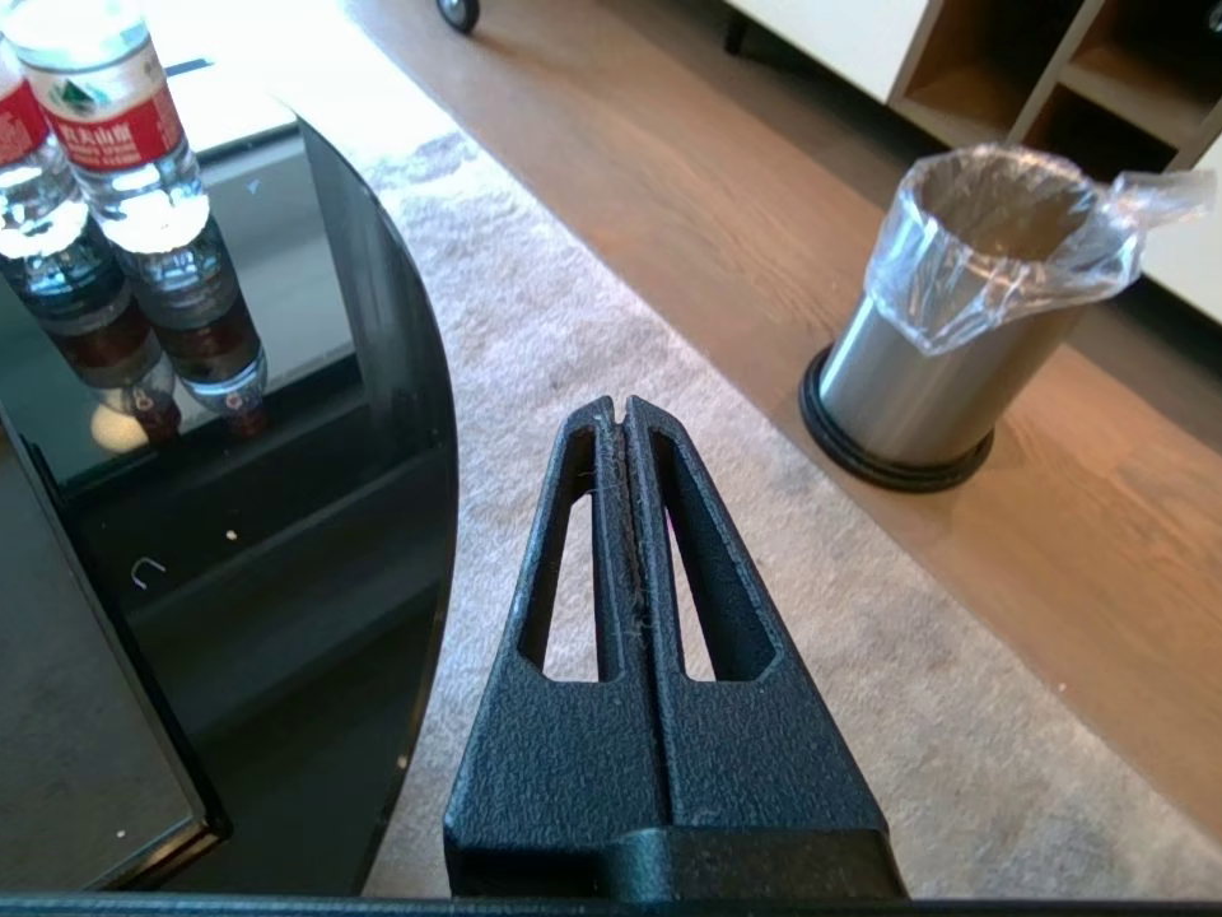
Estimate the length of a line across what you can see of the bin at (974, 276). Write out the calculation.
Actual size ≈ 20.2 cm
Opposite edges: (892, 203), (1054, 347)
Apparent size = sqrt((1054 - 892)^2 + (347 - 203)^2) = 217 px
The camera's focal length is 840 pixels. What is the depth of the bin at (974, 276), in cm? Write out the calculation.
Depth = focal length * actual size / apparent size = 840 * 20.2 / 217 = 78.2 cm
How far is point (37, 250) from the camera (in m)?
0.459
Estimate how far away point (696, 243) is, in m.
1.187
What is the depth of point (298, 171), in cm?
53.7
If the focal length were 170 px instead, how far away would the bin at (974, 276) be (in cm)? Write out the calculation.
Depth = focal length * actual size / apparent size = 170 * 20.2 / 217 = 15.8 cm
